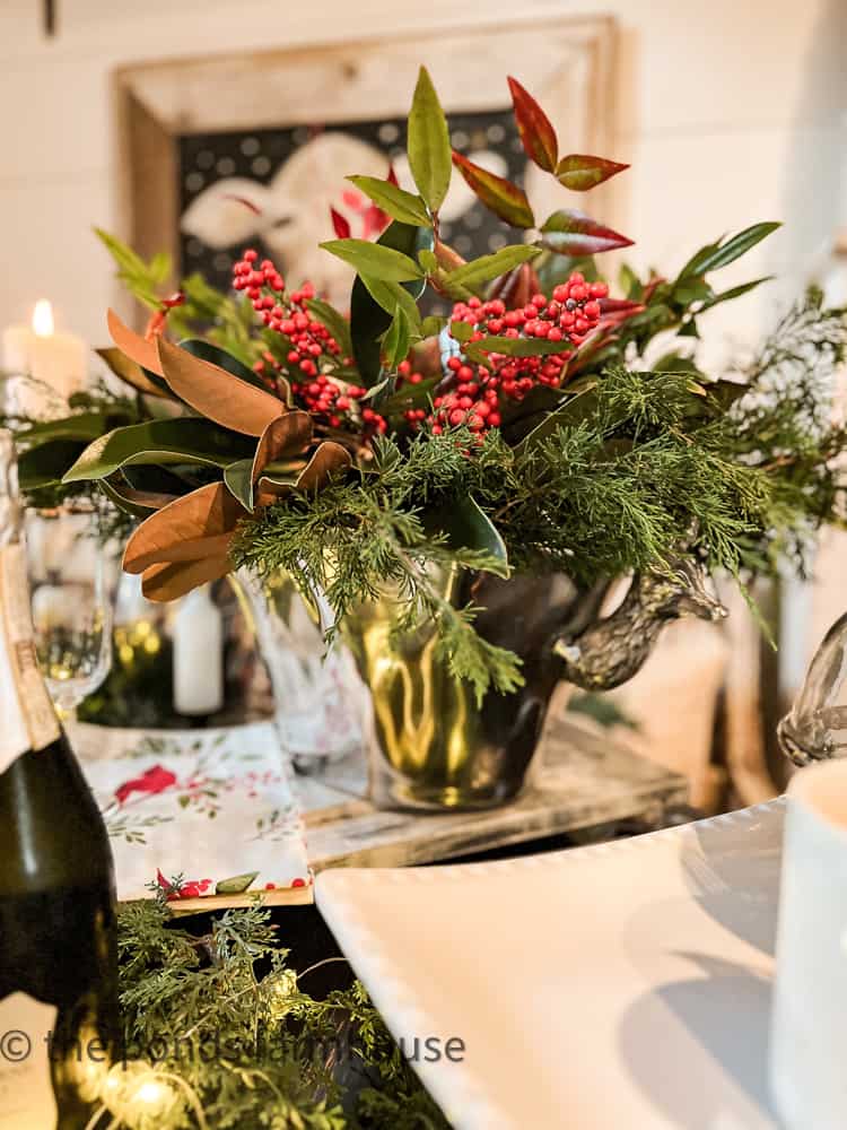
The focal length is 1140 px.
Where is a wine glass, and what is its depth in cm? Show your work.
Position in the image: (70, 603)
Edge pixels: (61, 509), (72, 712)
Size in the image = sqrt((72 - 61)**2 + (712 - 509)**2) = 203 px
Actual size ~ 16.7 cm
Depth = focal length * actual size / size in the image = 1140 * 16.7 / 203 = 93.8 cm
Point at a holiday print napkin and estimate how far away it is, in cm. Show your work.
Position in the image: (197, 810)
Edge pixels: (79, 758), (305, 853)
Size in the image = sqrt((305 - 79)**2 + (853 - 758)**2) = 245 px
Actual size ~ 17.8 cm
Depth = focal length * actual size / size in the image = 1140 * 17.8 / 245 = 82.8 cm
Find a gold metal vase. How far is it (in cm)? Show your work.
Position in the image: (512, 724)
Edge pixels: (369, 752), (698, 572)
Size in the image = sqrt((698 - 369)**2 + (752 - 572)**2) = 375 px
Actual size ~ 26.5 cm
Depth = focal length * actual size / size in the image = 1140 * 26.5 / 375 = 80.6 cm
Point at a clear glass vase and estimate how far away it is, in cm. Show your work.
Position in the image: (305, 674)
Edge pixels: (269, 579), (337, 759)
Size in the image = sqrt((337 - 269)**2 + (759 - 579)**2) = 192 px
Actual size ~ 14.9 cm
Depth = focal length * actual size / size in the image = 1140 * 14.9 / 192 = 88.5 cm
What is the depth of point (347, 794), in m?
0.872
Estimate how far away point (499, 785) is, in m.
0.847
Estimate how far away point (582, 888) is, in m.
0.653
